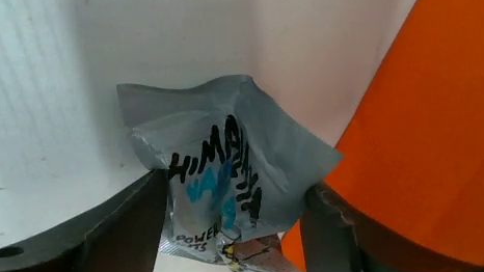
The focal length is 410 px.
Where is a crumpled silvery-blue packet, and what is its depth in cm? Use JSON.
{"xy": [225, 167], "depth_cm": 14.3}
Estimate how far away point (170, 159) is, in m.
0.138
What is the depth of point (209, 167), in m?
0.142
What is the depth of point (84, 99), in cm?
13.3
